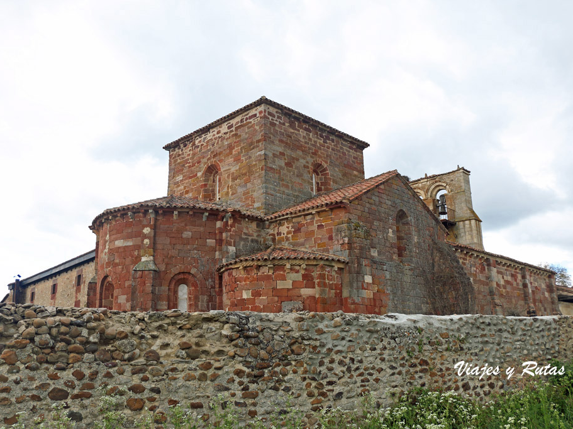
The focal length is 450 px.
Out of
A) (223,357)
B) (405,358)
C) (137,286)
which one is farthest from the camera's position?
(137,286)

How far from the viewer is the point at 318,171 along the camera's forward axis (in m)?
18.6

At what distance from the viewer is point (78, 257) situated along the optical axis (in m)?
21.9

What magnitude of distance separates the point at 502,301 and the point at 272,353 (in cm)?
1870

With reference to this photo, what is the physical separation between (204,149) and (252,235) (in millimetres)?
5877

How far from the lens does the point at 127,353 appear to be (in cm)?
462

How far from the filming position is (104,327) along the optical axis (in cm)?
460

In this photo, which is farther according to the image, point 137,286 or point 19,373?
point 137,286

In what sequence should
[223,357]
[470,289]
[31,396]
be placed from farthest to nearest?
[470,289] > [223,357] > [31,396]

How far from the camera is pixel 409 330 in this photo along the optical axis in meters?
6.72

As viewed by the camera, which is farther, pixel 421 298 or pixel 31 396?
pixel 421 298

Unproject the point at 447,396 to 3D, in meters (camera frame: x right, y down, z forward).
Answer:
(2.31, 2.62, 6.48)

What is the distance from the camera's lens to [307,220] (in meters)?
13.9

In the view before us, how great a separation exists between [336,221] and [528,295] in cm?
1475

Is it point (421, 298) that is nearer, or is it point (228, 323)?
point (228, 323)

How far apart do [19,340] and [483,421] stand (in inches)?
231

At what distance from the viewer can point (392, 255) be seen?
46.6 ft

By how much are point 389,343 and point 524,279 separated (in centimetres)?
1961

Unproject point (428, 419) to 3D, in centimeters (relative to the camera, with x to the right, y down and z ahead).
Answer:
(178, 257, 564)

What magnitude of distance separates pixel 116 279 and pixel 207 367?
9.30 metres

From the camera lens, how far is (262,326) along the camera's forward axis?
5.45 m

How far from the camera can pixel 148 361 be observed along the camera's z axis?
470cm

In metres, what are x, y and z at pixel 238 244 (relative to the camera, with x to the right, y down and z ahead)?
(-1.53, 0.93, 14.08)
